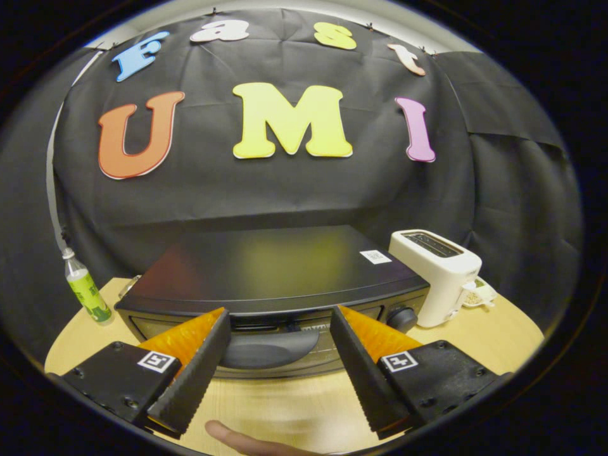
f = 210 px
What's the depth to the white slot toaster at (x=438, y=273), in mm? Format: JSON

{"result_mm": 280}

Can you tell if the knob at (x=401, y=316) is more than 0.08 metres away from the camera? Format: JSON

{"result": true}

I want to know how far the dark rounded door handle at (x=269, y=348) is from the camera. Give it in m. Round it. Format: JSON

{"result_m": 0.13}

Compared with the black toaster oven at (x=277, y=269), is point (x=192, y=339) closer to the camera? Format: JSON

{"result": true}

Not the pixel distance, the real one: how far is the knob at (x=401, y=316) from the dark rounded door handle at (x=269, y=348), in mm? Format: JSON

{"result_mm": 134}

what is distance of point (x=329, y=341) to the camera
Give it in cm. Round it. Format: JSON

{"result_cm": 17}

